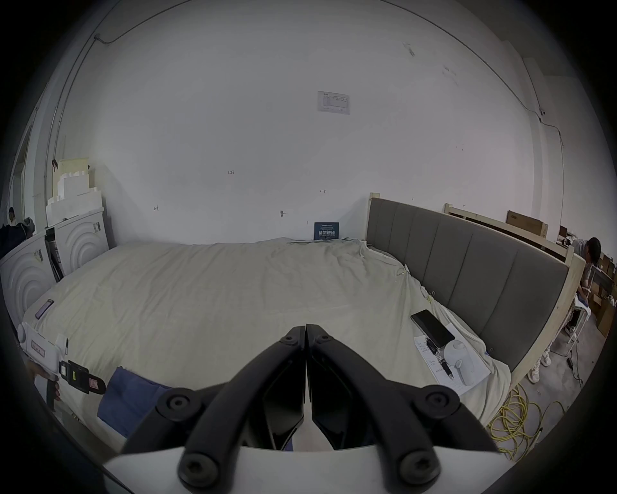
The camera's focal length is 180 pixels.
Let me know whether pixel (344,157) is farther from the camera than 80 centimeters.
yep
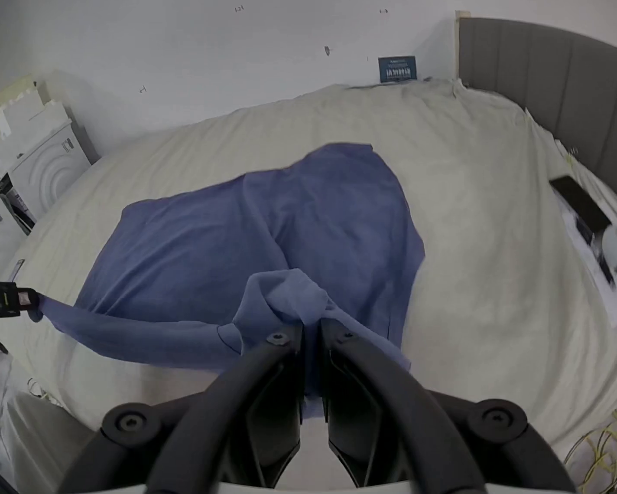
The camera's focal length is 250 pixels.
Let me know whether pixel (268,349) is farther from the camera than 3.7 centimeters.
yep
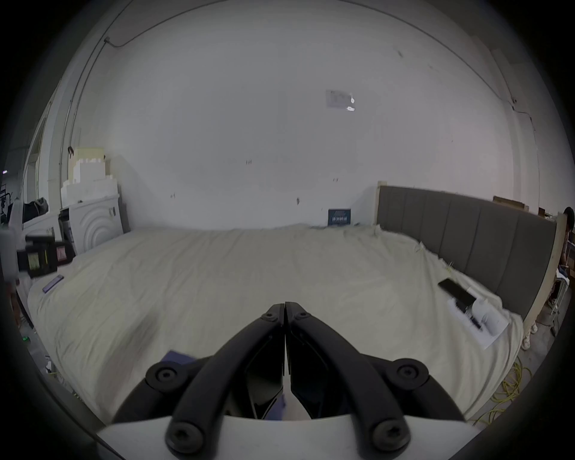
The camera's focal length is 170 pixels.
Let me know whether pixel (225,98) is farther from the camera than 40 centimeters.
yep
